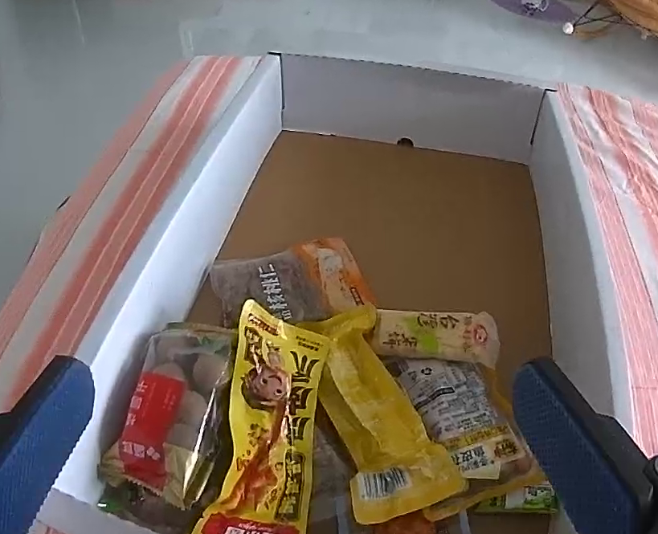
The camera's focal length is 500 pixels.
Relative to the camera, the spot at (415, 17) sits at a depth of 212.0 centimetres.
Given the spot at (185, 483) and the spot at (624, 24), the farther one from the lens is the spot at (624, 24).
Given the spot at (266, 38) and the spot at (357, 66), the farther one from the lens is the spot at (266, 38).
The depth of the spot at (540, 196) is 46.9 centimetres.
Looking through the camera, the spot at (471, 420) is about 30.9 centimetres away.
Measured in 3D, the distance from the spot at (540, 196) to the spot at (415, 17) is 199.7 centimetres.
